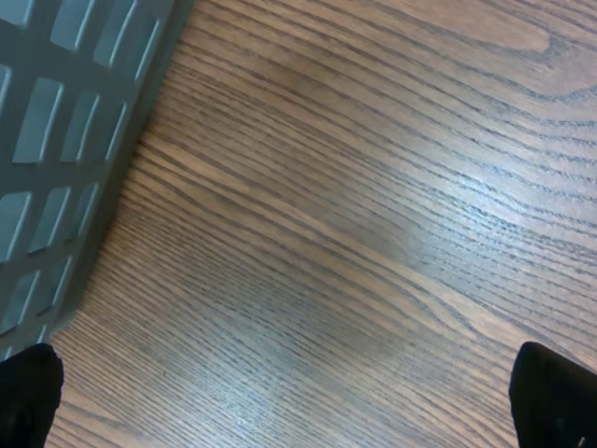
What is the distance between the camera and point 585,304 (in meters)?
0.200

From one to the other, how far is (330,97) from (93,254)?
15.8 centimetres

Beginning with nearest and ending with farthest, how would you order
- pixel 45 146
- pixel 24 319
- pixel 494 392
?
1. pixel 494 392
2. pixel 45 146
3. pixel 24 319

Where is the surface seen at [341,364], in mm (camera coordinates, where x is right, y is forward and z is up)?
(23, 217, -75)

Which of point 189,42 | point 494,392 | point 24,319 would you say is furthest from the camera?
point 189,42

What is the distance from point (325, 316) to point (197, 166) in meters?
0.106

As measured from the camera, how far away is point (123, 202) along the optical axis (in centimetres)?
22.4

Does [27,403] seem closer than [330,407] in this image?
Yes

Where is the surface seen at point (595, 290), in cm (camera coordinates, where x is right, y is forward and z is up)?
(14.1, 19.8, -3.2)

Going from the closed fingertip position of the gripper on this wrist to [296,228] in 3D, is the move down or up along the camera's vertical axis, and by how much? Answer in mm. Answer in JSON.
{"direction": "up", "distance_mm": 32}

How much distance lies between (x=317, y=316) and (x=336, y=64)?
0.130 metres

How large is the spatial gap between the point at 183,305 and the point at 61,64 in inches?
5.40

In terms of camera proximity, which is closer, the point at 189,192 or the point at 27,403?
the point at 27,403

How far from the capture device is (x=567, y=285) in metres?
0.200

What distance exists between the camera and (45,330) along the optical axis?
0.676 ft

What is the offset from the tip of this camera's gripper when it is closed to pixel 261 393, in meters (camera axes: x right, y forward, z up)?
(-0.014, 0.129, -0.061)

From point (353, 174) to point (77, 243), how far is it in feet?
0.483

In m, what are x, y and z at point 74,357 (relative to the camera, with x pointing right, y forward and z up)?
(-0.137, 0.238, -0.082)

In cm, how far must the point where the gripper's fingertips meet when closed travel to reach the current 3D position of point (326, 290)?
12.1

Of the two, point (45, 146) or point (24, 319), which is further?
point (24, 319)

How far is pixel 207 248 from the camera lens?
0.722 feet

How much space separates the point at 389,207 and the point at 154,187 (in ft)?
0.417

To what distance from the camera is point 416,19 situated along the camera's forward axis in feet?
0.646

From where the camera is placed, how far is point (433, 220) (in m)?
0.205

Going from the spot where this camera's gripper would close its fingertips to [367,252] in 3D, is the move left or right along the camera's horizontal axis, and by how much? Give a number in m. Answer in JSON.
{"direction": "right", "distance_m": 0.041}

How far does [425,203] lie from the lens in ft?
0.670

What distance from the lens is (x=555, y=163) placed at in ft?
0.641
